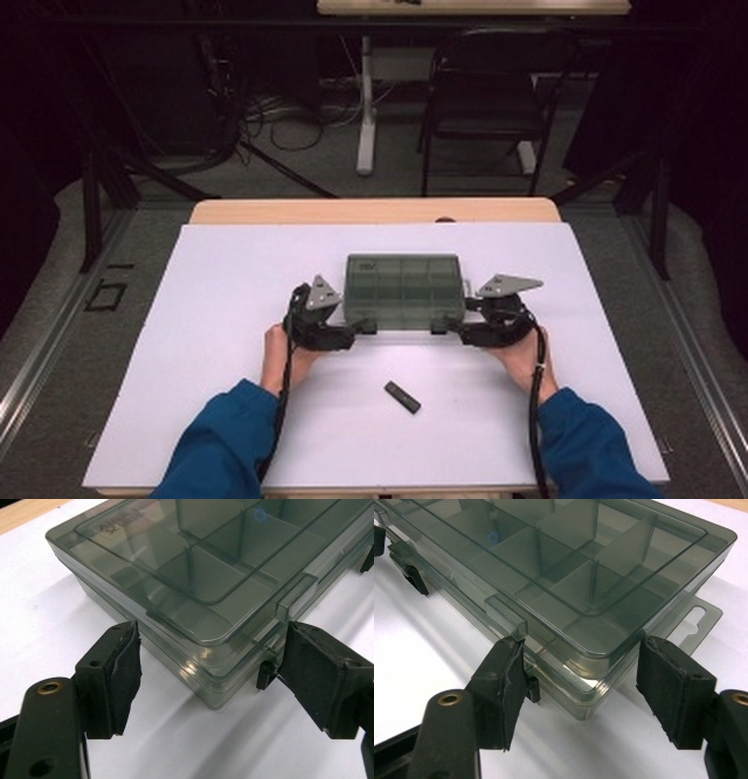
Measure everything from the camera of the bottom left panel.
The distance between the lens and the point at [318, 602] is 160 mm.
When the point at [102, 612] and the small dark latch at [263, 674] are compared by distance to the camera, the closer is the small dark latch at [263, 674].
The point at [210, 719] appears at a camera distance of 126 mm.
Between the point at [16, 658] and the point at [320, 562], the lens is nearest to the point at [320, 562].
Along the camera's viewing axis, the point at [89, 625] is 167 mm out.
